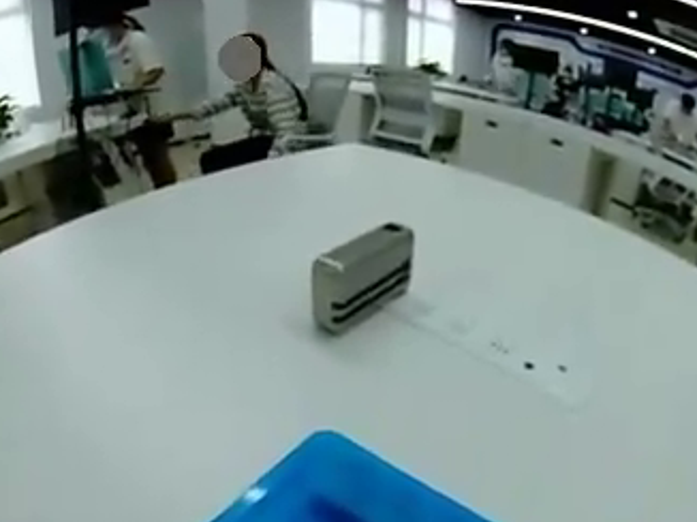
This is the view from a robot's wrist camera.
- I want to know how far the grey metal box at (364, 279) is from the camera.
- 37.5cm
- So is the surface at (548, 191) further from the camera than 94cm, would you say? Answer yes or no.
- Yes
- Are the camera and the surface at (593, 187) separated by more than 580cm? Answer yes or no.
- No
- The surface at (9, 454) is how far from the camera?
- 23.1cm
